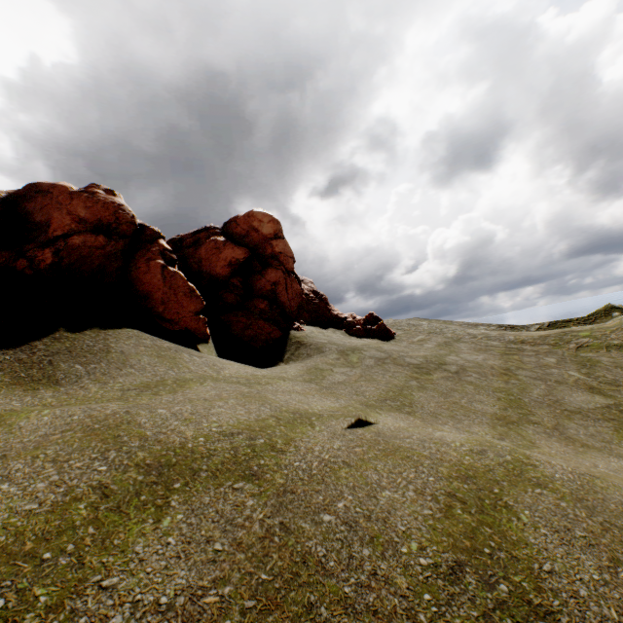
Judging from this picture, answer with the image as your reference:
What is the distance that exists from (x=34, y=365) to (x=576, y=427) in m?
14.8

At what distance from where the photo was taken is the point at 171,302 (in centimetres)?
1140

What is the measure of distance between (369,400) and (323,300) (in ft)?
45.1

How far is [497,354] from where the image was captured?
666 inches

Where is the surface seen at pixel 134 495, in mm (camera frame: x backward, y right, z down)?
(-3551, -2014, 2103)

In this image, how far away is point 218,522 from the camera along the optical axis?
342 centimetres

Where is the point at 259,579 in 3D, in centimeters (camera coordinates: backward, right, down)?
(-289, -48, 249)

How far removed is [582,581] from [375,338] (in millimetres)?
16413

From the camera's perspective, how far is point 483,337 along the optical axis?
3653 cm

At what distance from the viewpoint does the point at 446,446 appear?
5.79 meters

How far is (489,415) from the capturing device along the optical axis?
10.0 meters

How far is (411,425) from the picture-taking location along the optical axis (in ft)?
25.5

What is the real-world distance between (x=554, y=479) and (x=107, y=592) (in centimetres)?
627

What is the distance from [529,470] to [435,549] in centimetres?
297

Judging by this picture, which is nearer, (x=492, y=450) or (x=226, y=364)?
(x=492, y=450)

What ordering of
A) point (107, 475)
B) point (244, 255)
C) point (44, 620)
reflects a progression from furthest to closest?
point (244, 255) > point (107, 475) > point (44, 620)

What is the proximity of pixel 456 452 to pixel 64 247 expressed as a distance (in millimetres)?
11697

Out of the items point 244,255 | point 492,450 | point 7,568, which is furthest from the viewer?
point 244,255

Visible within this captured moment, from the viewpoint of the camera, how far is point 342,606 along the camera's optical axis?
2.78m

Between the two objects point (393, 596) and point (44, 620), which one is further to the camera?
point (393, 596)

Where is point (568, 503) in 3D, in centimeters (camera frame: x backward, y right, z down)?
(-454, 375, 280)

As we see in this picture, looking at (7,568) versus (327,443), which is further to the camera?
(327,443)

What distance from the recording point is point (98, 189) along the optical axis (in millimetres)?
11070
